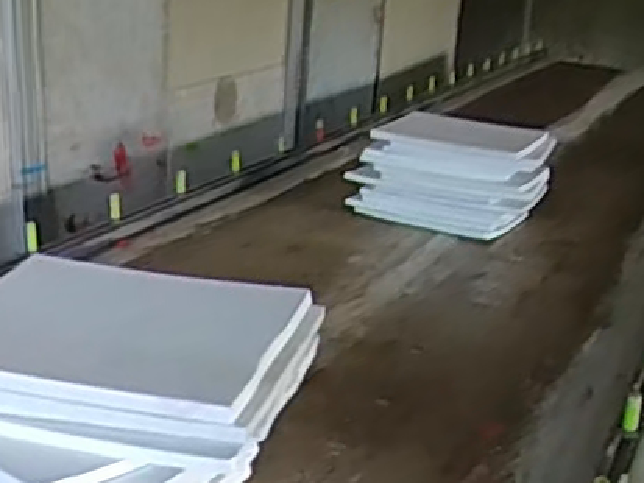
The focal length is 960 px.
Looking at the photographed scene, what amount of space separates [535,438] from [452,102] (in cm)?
201.3

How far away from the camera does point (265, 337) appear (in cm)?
76.2

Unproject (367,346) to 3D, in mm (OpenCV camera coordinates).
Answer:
(57, 132, 1200)

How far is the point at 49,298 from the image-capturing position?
797 mm

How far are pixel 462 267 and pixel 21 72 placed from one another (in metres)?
0.869

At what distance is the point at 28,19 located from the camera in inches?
68.64

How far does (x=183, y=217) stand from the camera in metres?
1.640

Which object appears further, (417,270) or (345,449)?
(417,270)

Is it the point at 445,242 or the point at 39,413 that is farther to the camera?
the point at 445,242

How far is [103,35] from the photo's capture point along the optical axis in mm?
1960

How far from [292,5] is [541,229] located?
1.228 metres

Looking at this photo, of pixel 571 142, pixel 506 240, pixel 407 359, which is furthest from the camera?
pixel 571 142

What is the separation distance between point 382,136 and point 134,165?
2.048 feet

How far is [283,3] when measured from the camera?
259.4 centimetres

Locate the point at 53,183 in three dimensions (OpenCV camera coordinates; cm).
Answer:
(-52.2, -11.3, 188.6)

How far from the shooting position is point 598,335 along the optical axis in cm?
128.6

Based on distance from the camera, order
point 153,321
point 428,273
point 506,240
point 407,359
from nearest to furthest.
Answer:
point 153,321, point 407,359, point 428,273, point 506,240

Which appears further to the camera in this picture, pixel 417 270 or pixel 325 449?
pixel 417 270

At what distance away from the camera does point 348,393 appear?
110.4 centimetres

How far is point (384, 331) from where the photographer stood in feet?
4.030

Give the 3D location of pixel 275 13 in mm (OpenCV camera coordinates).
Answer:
(-125, -611, 2593)

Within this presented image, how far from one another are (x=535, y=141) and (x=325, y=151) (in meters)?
0.603

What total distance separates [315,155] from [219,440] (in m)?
1.550
